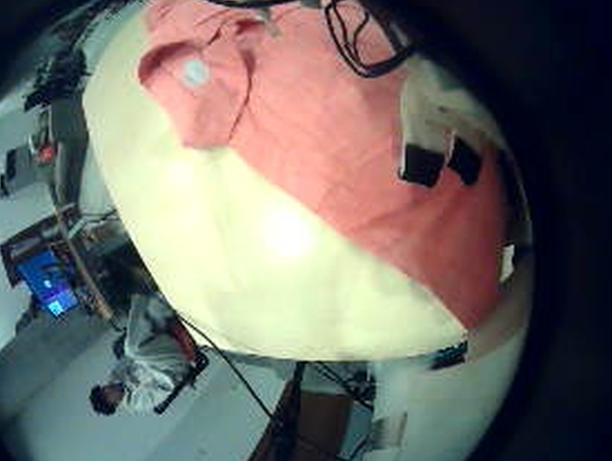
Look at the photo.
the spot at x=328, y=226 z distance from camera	0.156 m
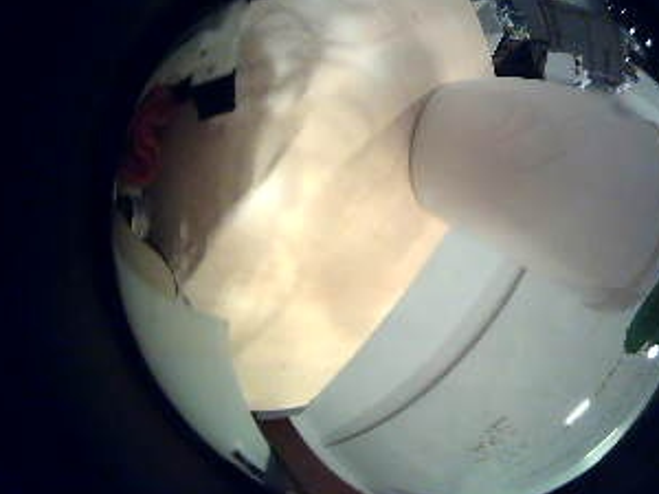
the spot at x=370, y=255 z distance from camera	0.166 m
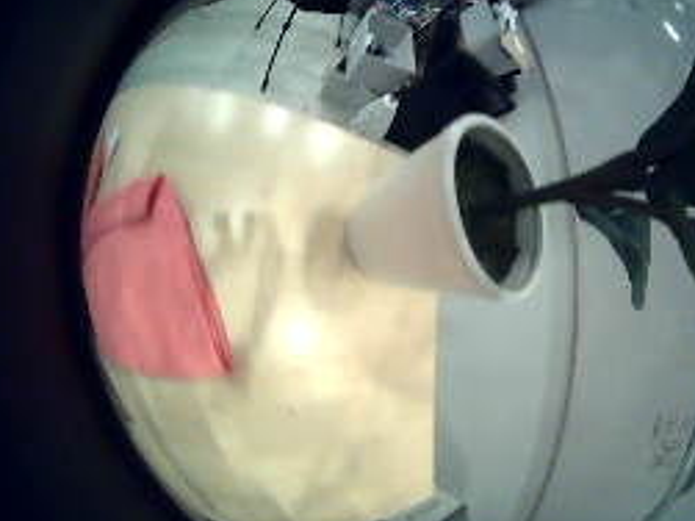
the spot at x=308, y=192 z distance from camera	0.300 m
